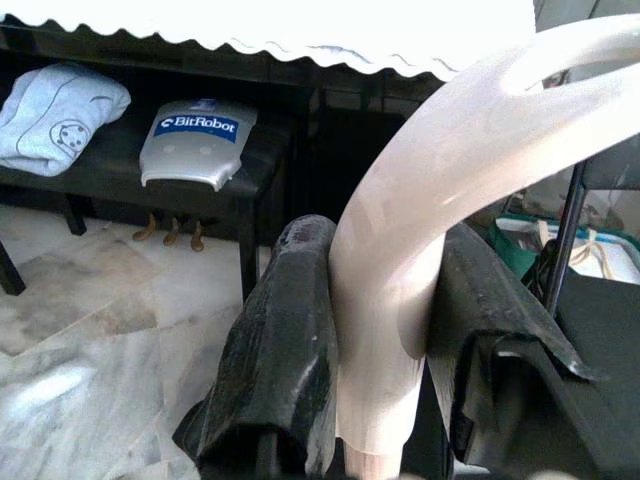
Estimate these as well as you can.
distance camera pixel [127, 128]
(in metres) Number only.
0.783
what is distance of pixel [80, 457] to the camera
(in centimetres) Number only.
76.2
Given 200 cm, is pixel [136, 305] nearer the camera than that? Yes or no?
Yes
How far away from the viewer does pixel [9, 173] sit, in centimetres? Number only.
73.3
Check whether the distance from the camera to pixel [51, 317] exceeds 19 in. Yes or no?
Yes
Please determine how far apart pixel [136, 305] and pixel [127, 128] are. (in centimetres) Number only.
46.1
